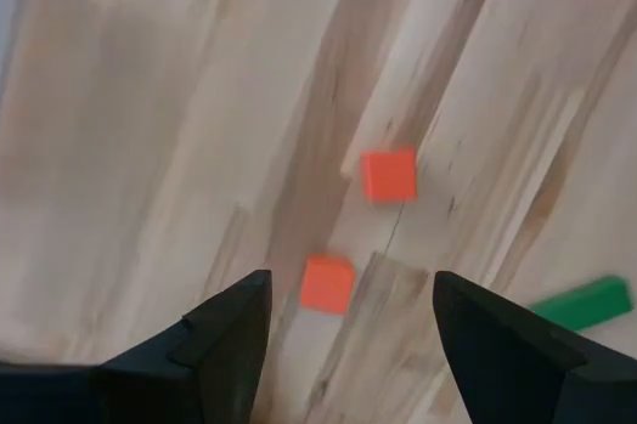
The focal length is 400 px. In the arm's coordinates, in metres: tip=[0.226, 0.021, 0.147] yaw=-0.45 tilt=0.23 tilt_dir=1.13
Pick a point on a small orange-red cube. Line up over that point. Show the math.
Small orange-red cube: at (327, 283)
Where the gripper would land: (339, 222)
Offset right in the image ≈ -0.009 m
Offset up in the image ≈ -0.035 m
Image right, in the arm's axes = (cos(yaw), sin(yaw)) = (cos(-0.45), sin(-0.45)) = (0.900, -0.435)
Image up, in the arm's axes = (-sin(yaw), cos(yaw)) = (0.435, 0.900)
Move = offset right × image right + offset up × image up = -0.009 × (0.900, -0.435) + (-0.035) × (0.435, 0.900) = (-0.023, -0.028) m
New position = tip + move = (0.226, 0.021) + (-0.023, -0.028) = (0.203, -0.007) m
Distance to move = √((-0.023)² + (-0.028)²) = 0.036 m
Lined up before moving (within 0.02 m)? 0.036 ≥ 0.02, so no
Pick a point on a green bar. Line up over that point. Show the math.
Green bar: at (582, 303)
Where the gripper would land: (339, 222)
Offset right in the image ≈ 0.170 m
Offset up in the image ≈ -0.057 m
Image right, in the arm's axes = (cos(yaw), sin(yaw)) = (cos(-0.45), sin(-0.45)) = (0.900, -0.435)
Image up, in the arm's axes = (-sin(yaw), cos(yaw)) = (0.435, 0.900)
Move = offset right × image right + offset up × image up = 0.170 × (0.900, -0.435) + (-0.057) × (0.435, 0.900) = (0.128, -0.125) m
New position = tip + move = (0.226, 0.021) + (0.128, -0.125) = (0.354, -0.104) m
Distance to move = √(0.128² + (-0.125)²) = 0.179 m
Lined up before moving (within 0.02 m)? 0.179 ≥ 0.02, so no
